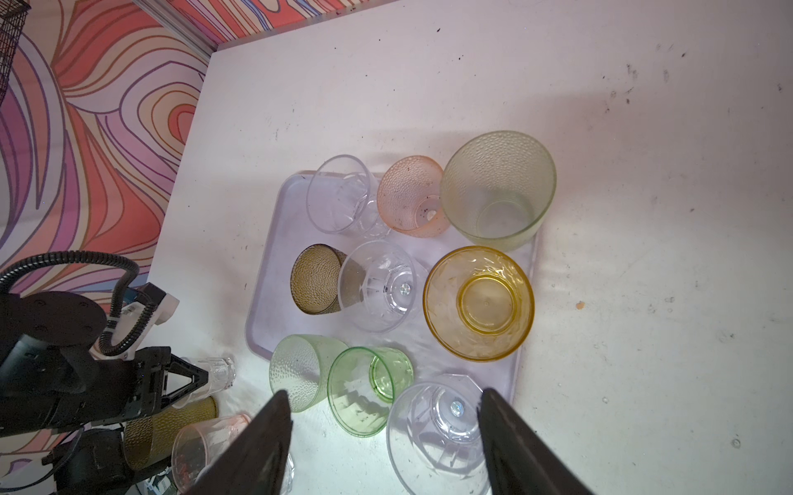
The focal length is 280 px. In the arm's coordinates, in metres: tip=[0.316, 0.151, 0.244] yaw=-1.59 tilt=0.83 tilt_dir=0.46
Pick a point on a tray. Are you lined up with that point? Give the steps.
Tray: pixel (276, 318)
Spot straight below the gripper: (457, 358)
Gap right in the picture: about -0.288 m
Gap up in the picture: about 0.031 m
Picture right, in the arm's axes = (cos(yaw), sin(yaw)) = (cos(-1.59), sin(-1.59)) = (-0.019, -1.000)
Picture up, in the arm's axes = (-sin(yaw), cos(yaw)) = (1.000, -0.019)
Move = gap right * picture right + gap up * picture up = -0.288 * (-0.019, -1.000) + 0.031 * (1.000, -0.019) = (0.036, 0.287) m
Goal = tip + move = (0.316, 0.151) + (0.036, 0.287) = (0.352, 0.438) m
Length of the move = sqrt(0.036^2 + 0.287^2) = 0.289 m
Lined up (within 0.02 m)? 0.289 >= 0.02, so no
